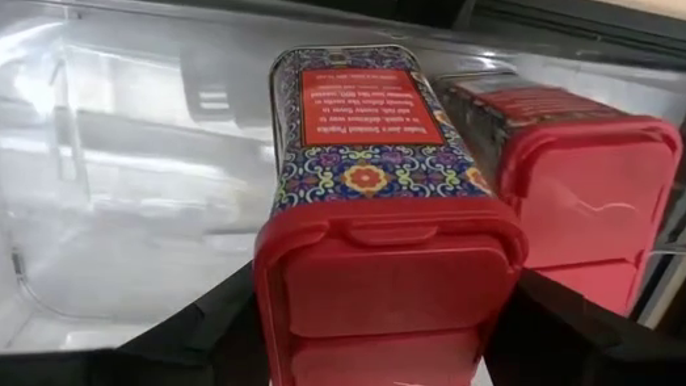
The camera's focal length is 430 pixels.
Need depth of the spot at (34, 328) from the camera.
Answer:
It's about 20.8 cm away.
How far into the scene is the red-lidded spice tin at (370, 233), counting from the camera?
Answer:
Approximately 6.6 cm.
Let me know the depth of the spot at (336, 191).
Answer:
I'd estimate 7.1 cm.
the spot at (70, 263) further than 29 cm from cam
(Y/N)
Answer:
N
